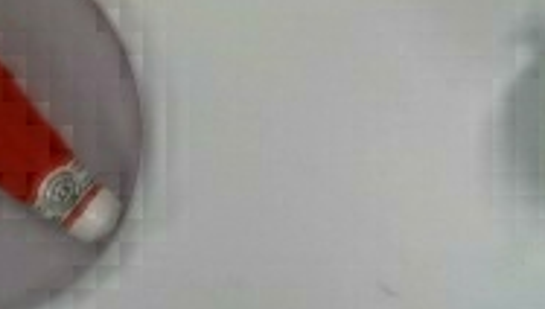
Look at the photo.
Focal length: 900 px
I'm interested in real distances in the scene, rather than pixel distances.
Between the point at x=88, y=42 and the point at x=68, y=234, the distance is 11.9 cm.
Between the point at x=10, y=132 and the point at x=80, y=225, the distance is 6.7 cm.
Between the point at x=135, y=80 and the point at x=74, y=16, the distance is 5.4 cm.
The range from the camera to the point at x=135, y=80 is 55.8 cm.
